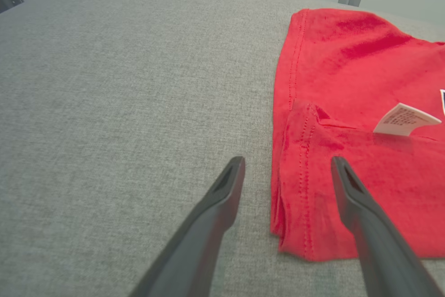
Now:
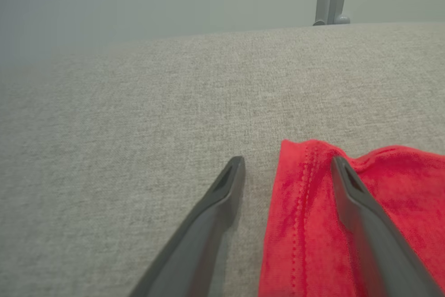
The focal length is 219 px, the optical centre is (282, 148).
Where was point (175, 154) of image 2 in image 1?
[253, 13]
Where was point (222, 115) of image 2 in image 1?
[274, 9]
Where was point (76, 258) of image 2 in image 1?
[214, 26]
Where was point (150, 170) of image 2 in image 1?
[242, 15]
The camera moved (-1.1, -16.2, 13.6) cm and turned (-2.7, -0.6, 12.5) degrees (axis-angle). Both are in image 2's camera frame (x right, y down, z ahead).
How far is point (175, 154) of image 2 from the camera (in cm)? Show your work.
In image 1: (253, 13)
Lens distortion: small
With the camera's turn undone = (253, 13) rotated by (2.7, 0.6, -12.5) degrees = (224, 8)
Disparity in y = 8 - 154 = -146 px
Pixels from centre = 8 - 148 = -140 px
Depth = (focal length * move down - pixels from centre * move ahead) / disparity = (219 * (-16.2) - (-140) * 13.6) / (-146) = (-3547.8 - (-1904)) / (-146) = -1643.8 / (-146) = 11.3 cm
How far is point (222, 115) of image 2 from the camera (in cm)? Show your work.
In image 1: (274, 9)
Lens distortion: small
With the camera's turn undone = (274, 9) rotated by (2.7, 0.6, -12.5) degrees = (244, -1)
Disparity in y = -1 - 115 = -116 px
Pixels from centre = -1 - 148 = -149 px
Depth = (focal length * move down - pixels from centre * move ahead) / disparity = (219 * (-16.2) - (-149) * 13.6) / (-116) = (-3547.8 - (-2026.4)) / (-116) = -1521.4 / (-116) = 13.1 cm
